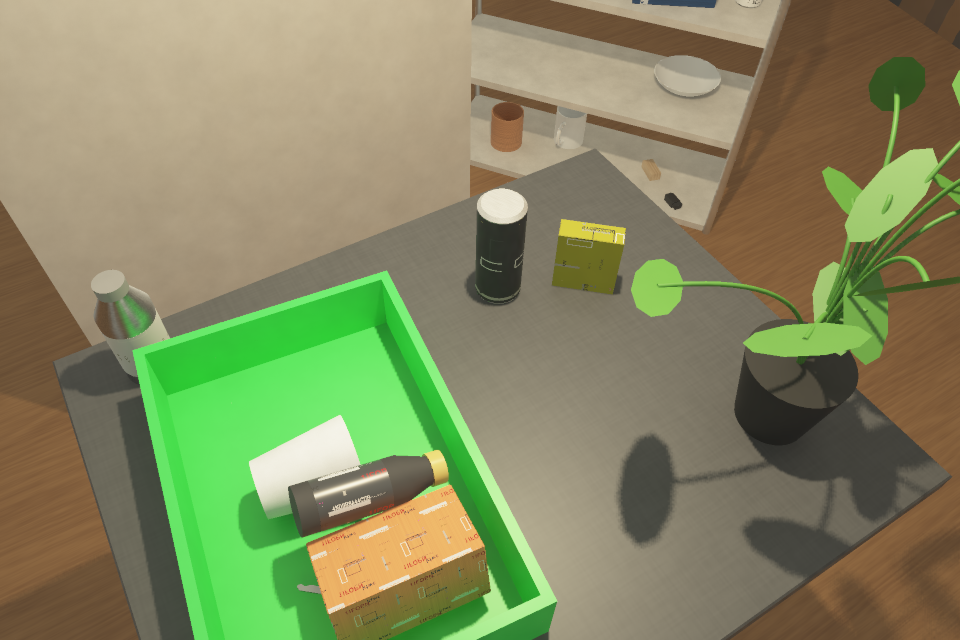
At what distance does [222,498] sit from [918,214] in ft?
2.072

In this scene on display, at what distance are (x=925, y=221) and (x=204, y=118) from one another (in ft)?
5.820

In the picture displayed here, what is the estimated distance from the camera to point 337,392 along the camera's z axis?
2.594 ft

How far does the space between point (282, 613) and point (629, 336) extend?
0.455 metres

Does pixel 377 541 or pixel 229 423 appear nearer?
pixel 377 541

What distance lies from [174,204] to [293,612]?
75.4 cm

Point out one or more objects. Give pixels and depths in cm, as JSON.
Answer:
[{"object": "bottle", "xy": [125, 318], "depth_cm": 72.1}]

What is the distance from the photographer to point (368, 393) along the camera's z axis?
790 mm

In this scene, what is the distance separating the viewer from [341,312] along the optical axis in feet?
2.644

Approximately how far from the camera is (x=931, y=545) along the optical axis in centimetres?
140.8

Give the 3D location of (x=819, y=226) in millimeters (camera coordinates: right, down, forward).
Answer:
(870, -239, 1942)

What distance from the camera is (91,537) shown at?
1388 mm

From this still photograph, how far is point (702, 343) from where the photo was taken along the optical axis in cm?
84.4

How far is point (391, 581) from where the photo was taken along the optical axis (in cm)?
58.5

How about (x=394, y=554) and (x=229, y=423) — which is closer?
(x=394, y=554)

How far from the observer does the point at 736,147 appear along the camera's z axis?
67.09 inches

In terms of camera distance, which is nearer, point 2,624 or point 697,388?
point 697,388

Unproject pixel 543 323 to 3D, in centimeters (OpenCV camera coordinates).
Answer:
(7.2, 0.4, 85.8)
